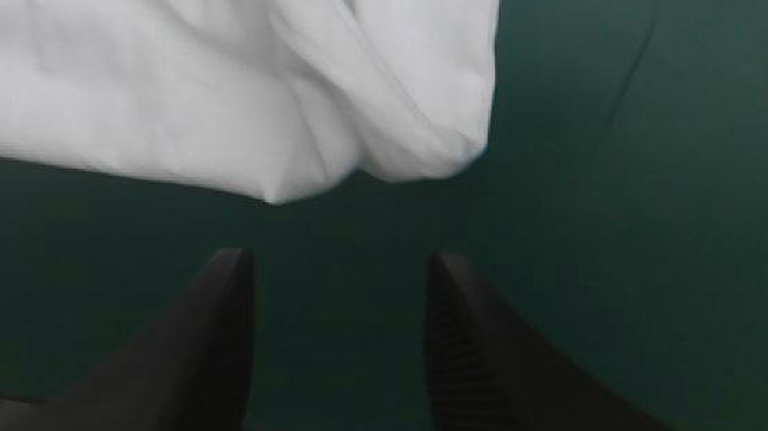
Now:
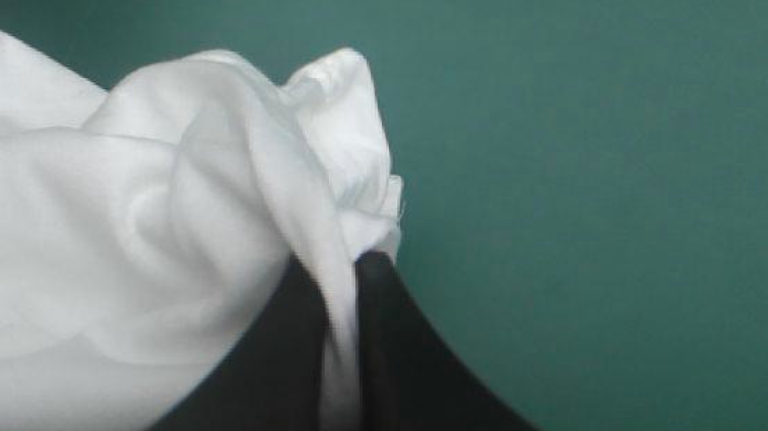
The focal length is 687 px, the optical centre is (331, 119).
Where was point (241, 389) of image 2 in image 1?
on the gripper
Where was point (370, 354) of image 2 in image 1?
on the gripper
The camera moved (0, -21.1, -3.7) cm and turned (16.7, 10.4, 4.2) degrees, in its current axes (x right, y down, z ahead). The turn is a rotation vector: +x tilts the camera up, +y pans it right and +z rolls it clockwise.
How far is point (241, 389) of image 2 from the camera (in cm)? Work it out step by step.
Match in image 1: it moves with the camera, so can't triangulate
Estimated depth ≈ 7.7 cm
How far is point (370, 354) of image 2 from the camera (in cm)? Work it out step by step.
Match in image 1: it moves with the camera, so can't triangulate
Estimated depth ≈ 8.7 cm
